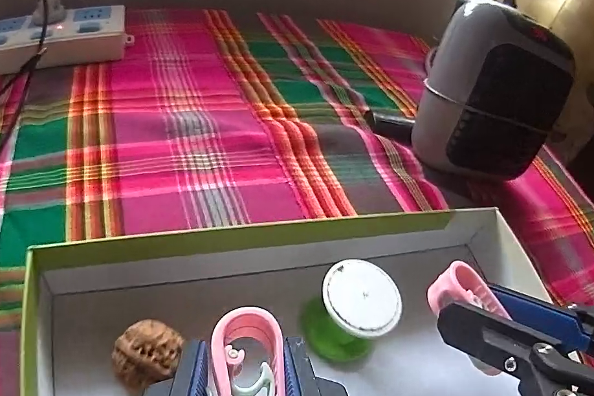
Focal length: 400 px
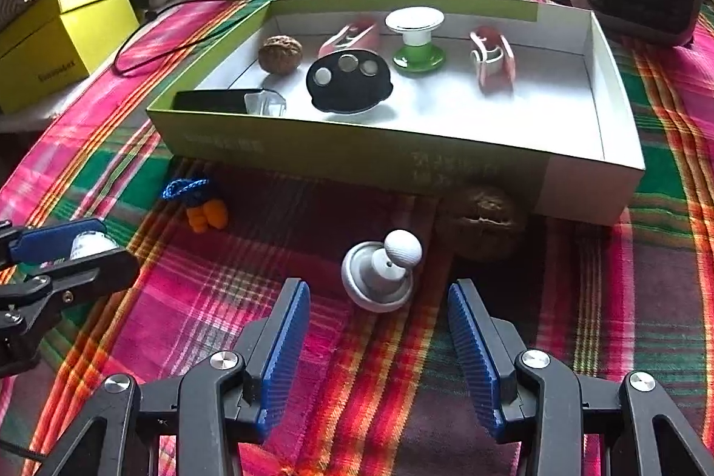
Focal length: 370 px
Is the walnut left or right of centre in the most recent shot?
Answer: right
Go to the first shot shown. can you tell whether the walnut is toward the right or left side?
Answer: left
